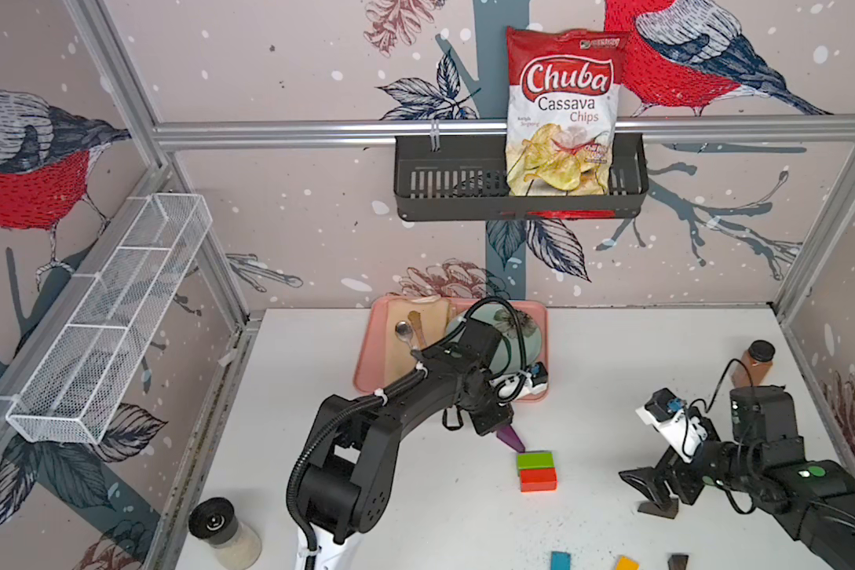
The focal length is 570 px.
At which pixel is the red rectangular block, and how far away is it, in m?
(542, 480), 0.949 m
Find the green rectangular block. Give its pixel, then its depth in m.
(524, 460), 0.983 m
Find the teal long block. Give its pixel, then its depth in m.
(560, 562), 0.877 m
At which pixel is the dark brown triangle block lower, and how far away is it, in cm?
(677, 562), 85.9 cm
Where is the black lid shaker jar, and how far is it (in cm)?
(236, 545), 84.1 cm
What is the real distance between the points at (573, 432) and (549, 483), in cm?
12.9
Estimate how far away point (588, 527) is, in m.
0.92
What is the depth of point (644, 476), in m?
0.72
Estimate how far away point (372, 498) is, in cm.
59.5
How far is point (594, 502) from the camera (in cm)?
94.9
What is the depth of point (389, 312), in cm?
121.8
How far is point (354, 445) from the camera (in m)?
0.64
